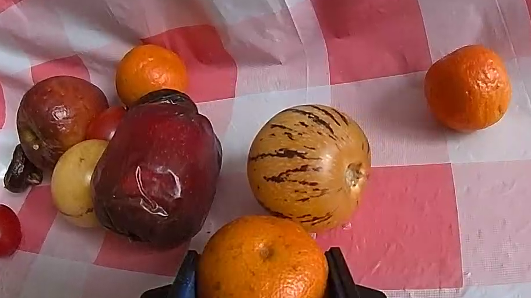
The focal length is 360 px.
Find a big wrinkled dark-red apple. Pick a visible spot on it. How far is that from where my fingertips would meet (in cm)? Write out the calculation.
Where the fingertips would meet: pixel (264, 272), depth ≈ 12.9 cm
Big wrinkled dark-red apple: pixel (158, 177), depth ≈ 12.8 cm
Forward = object depth − fingertip depth = 12.8 − 12.9 = -0.1 cm
Right of the fingertips ≈ -3.9 cm
Down from the fingertips ≈ -3.5 cm
Straight-line distance = √(forward² + right² + down²) = √((-0.1)² + (-3.9)² + (-3.5)²) = 5.2 cm
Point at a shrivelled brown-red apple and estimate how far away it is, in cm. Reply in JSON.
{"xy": [59, 119], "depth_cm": 19.2}
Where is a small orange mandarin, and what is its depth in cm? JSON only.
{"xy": [151, 75], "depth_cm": 18.9}
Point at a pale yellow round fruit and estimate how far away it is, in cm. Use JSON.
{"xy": [77, 183], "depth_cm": 16.1}
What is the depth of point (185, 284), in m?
0.10
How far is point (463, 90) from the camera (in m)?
0.12
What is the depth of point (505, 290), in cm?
9.9
